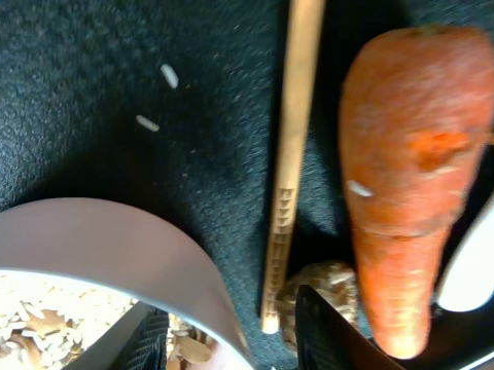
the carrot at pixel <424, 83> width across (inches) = 1.3
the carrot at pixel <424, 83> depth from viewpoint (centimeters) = 7.0
